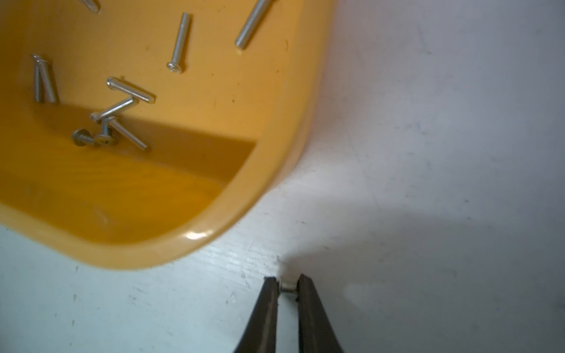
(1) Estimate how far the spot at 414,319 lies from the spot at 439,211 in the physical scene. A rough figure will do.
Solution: I get 5 cm.
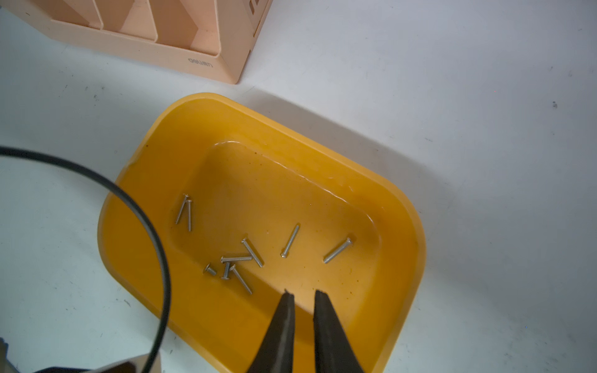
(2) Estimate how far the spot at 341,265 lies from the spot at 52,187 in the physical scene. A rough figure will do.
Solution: I get 37 cm.
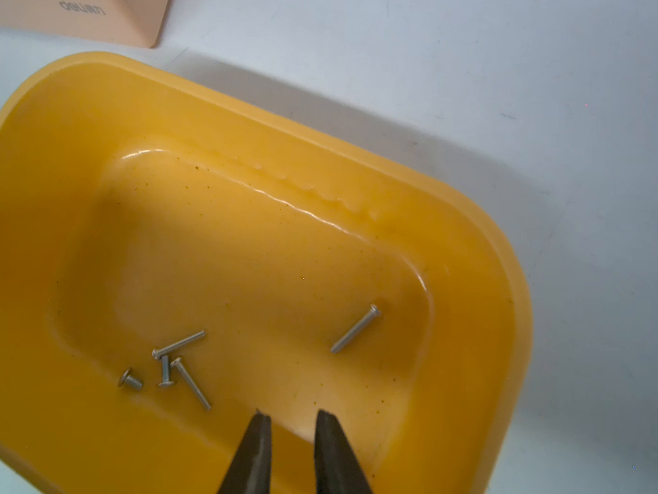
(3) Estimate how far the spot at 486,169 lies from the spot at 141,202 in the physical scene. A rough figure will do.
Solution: I get 21 cm.
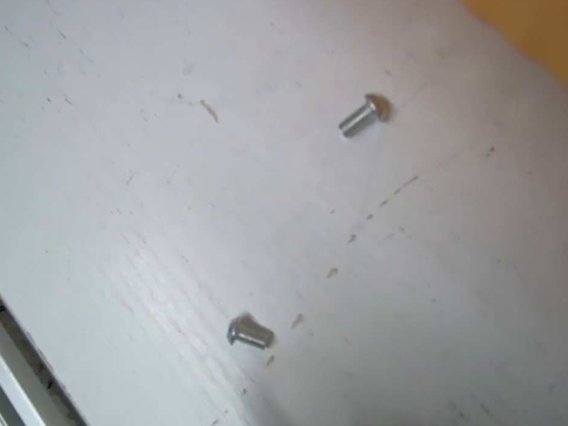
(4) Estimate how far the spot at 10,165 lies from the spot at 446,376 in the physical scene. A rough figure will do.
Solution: I get 19 cm.
